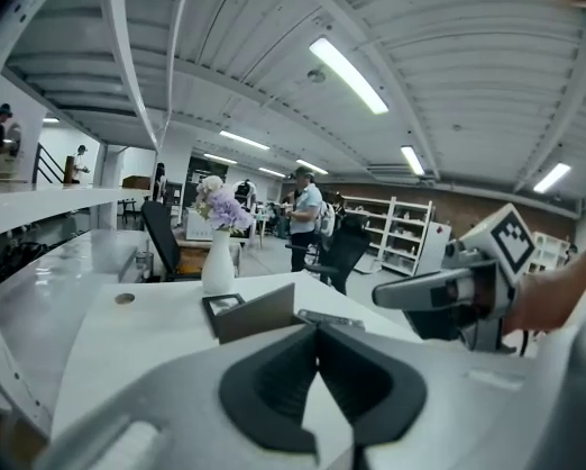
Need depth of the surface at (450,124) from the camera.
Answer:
around 169.7 cm
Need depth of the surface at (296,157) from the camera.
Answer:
around 486.3 cm
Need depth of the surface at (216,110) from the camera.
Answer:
around 308.8 cm
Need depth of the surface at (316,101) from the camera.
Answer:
around 240.1 cm
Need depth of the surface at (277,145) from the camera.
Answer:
around 458.3 cm
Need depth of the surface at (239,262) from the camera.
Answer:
around 159.4 cm
